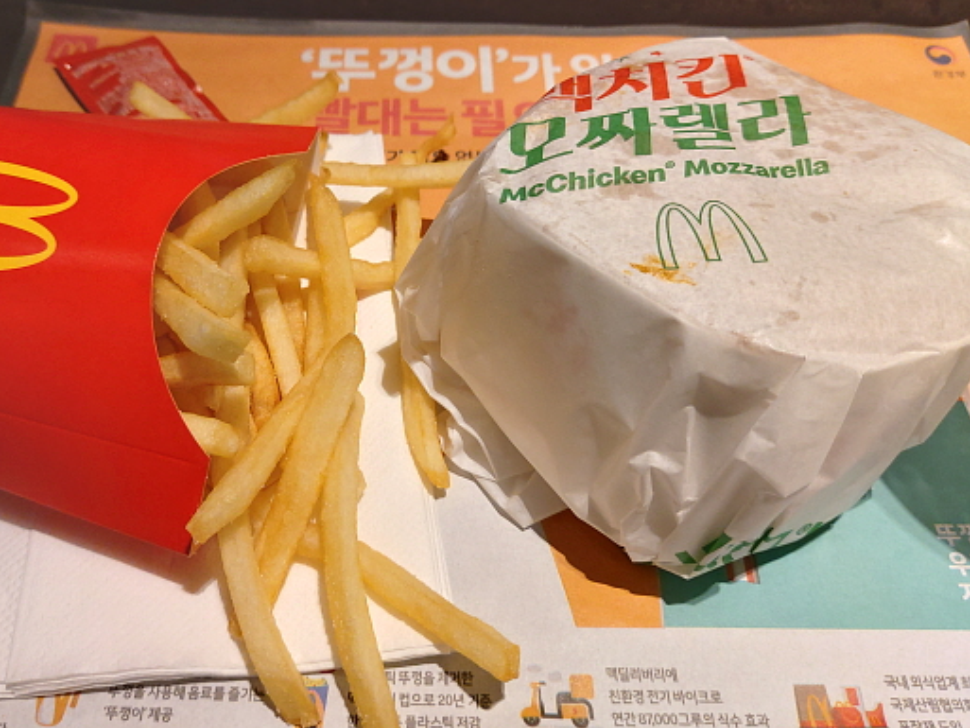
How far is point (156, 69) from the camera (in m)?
0.290
